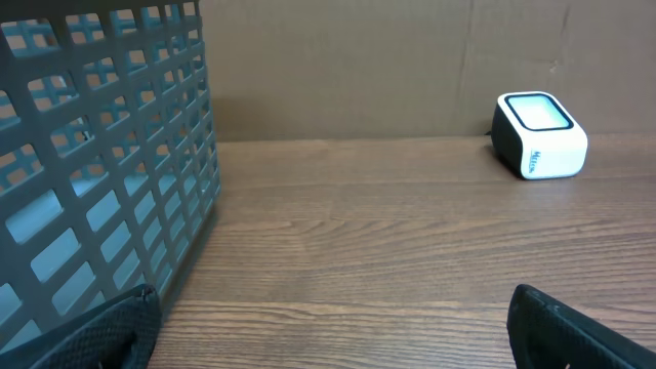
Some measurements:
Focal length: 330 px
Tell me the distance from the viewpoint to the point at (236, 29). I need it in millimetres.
Roughly 539 millimetres.

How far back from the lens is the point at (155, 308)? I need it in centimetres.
That's 9.0 centimetres.

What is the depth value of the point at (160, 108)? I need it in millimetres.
It's 243 millimetres away.

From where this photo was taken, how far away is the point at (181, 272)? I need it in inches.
It's 12.7 inches away.

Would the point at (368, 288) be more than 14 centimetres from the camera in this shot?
Yes.

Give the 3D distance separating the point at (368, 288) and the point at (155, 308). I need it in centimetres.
~24.2 centimetres

